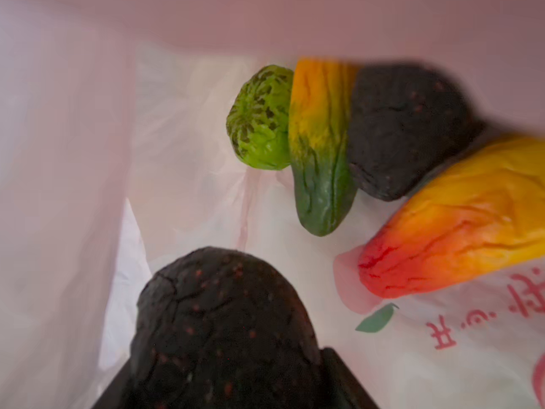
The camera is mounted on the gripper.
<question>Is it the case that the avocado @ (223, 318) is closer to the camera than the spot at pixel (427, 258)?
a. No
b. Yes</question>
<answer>b. Yes</answer>
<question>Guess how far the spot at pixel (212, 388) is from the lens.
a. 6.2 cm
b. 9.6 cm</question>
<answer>a. 6.2 cm</answer>
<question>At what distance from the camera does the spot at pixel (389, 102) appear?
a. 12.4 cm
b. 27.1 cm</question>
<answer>a. 12.4 cm</answer>
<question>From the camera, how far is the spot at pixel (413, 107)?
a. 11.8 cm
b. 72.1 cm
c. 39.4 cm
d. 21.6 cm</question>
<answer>a. 11.8 cm</answer>
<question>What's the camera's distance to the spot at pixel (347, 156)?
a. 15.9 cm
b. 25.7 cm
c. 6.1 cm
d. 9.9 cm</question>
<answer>a. 15.9 cm</answer>
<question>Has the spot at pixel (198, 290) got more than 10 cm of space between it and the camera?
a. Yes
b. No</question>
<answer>b. No</answer>
